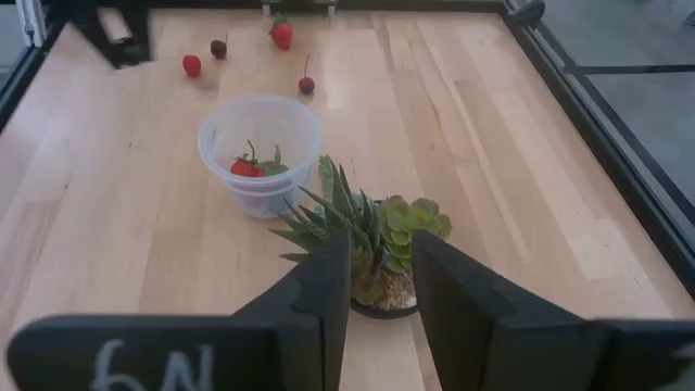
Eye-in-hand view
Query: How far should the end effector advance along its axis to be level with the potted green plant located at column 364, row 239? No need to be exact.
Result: Roughly 12 cm ahead of the tips.
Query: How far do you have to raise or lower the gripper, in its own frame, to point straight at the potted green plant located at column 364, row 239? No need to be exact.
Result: It's 6 cm down.
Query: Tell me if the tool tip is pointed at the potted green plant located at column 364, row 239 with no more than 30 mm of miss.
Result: No
